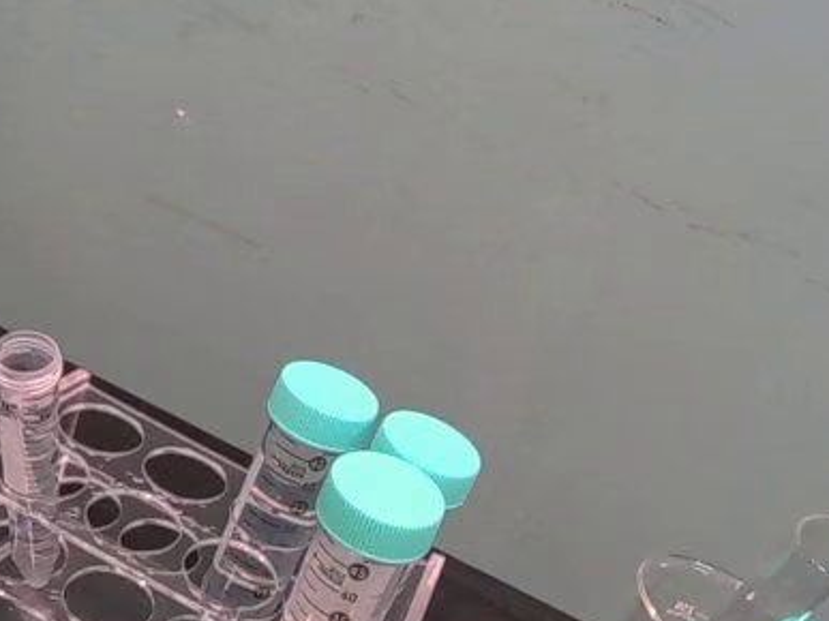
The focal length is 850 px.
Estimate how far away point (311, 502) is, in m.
0.27
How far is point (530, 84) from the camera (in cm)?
67.4
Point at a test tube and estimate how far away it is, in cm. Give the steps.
Position in the image: (26, 358)
Edge pixels: (1, 459), (56, 459)
Size in the image = 56 - 1 = 55 px
Real size ≈ 1.6 cm
Depth = focal length × real size / size in the image = 850 × 1.6 / 55 = 24.7 cm
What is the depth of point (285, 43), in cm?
72.2
